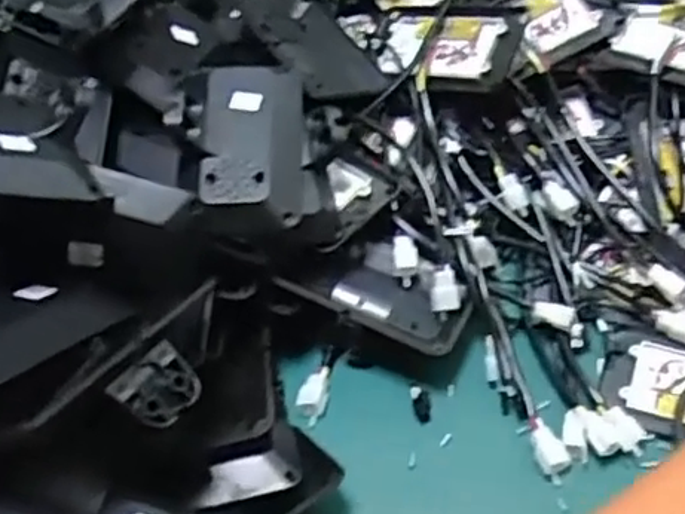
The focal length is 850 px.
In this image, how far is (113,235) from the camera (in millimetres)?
549

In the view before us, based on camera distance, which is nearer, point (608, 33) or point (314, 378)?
point (314, 378)

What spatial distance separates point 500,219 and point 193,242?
27.1 centimetres

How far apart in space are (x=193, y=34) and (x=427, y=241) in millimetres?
271

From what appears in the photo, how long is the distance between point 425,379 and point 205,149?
0.234 metres

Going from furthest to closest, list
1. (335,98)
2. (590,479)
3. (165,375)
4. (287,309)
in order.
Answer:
(335,98) → (287,309) → (590,479) → (165,375)

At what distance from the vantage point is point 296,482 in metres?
0.547

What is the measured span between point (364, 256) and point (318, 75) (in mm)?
176

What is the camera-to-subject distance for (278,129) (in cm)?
65.0

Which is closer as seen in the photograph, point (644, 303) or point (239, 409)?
point (239, 409)

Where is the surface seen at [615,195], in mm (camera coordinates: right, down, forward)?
(234, -53, 705)

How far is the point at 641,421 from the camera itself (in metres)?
0.597

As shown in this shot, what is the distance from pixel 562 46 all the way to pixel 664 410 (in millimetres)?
327

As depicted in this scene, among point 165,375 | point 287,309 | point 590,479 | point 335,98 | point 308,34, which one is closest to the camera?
point 165,375

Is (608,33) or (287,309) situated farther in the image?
(608,33)

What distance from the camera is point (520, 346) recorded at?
2.156 feet

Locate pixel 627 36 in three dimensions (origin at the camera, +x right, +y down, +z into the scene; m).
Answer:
(0.246, -0.191, 0.709)

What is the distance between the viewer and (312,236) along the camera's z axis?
0.637 m

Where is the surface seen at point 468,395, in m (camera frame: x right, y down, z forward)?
(0.095, 0.104, 0.630)

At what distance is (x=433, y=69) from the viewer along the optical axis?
73.9 centimetres

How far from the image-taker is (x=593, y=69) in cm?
72.8

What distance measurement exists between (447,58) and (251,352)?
12.22 inches

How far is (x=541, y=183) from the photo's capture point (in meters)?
0.707
